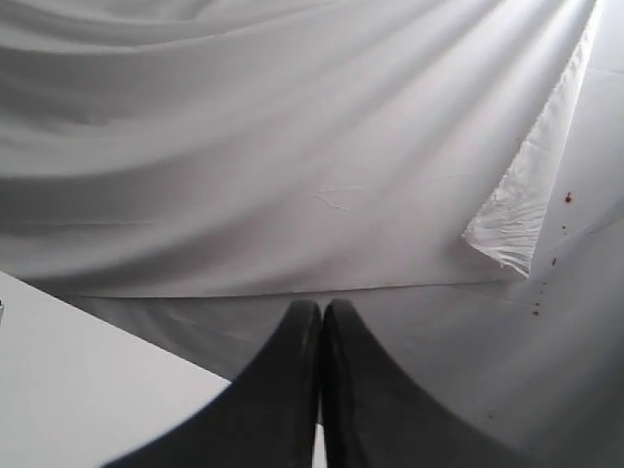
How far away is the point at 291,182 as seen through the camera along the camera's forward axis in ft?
4.177

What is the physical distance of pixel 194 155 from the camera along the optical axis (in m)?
1.325

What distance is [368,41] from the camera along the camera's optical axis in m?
1.178

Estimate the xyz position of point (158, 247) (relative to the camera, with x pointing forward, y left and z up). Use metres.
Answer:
(1.392, 0.386, -0.035)

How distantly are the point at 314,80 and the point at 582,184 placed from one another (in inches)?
23.64

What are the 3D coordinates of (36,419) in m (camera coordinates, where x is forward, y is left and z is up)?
(0.603, 0.295, -0.198)

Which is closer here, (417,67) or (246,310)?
(417,67)

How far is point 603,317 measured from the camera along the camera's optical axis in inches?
44.15

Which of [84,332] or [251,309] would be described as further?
[251,309]

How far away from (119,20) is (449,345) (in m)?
1.093

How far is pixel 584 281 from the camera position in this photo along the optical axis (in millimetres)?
1129

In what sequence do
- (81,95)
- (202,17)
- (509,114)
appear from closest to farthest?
(509,114) → (202,17) → (81,95)

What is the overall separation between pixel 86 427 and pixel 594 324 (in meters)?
0.966

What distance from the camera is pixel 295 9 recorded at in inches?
47.87

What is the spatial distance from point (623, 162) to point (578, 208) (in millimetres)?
120

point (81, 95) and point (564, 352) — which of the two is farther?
point (81, 95)

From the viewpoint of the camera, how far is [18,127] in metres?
1.484

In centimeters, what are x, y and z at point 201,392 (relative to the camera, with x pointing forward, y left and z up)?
(75.2, 14.9, -21.3)

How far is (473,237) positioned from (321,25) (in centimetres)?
56.8

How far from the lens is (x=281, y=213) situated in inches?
51.02

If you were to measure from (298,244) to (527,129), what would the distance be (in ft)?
1.828

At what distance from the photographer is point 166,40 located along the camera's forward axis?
1.310m

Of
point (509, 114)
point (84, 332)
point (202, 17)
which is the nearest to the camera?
point (84, 332)
